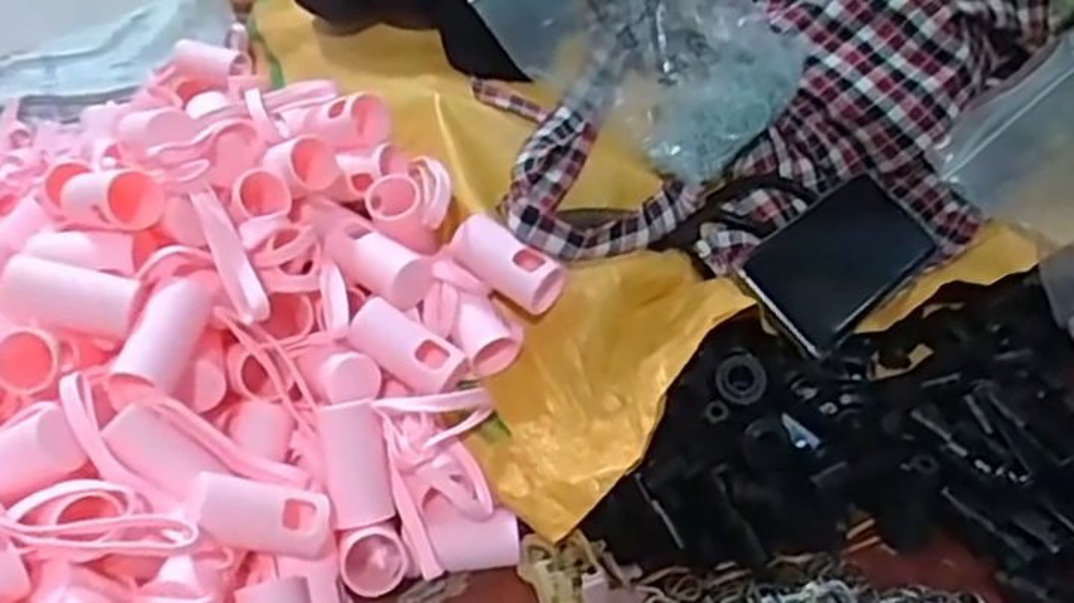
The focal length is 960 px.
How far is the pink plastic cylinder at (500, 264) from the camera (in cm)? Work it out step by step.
Edges: (457, 230), (557, 297)
Actual size: about 6.7 cm
Size in the image = sqrt((557 - 457)^2 + (297 - 230)^2) = 120 px
Depth = focal length * actual size / size in the image = 960 * 6.7 / 120 = 53.6 cm
